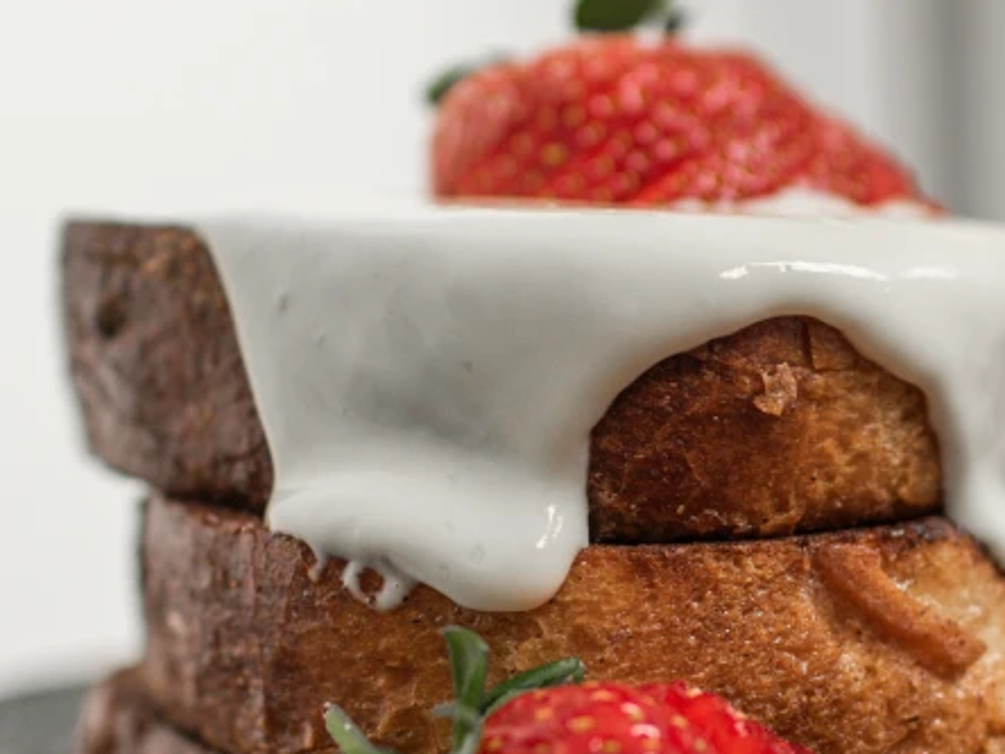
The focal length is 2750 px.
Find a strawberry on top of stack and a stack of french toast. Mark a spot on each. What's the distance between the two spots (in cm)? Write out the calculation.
Strawberry on top of stack: at (646, 121), depth ≈ 26.0 cm
Stack of french toast: at (662, 585), depth ≈ 23.9 cm
Gap across the image ≈ 4.3 cm
Depth gap = 26.0 - 23.9 = 2.1 cm
Total distance = √(gap across the image² + depth gap²) = √(4.3² + 2.1²) = 4.8 cm
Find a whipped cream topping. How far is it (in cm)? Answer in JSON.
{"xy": [580, 309], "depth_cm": 22.9}
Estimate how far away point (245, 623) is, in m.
0.249
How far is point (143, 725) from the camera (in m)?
0.278
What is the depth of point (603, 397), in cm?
23.3
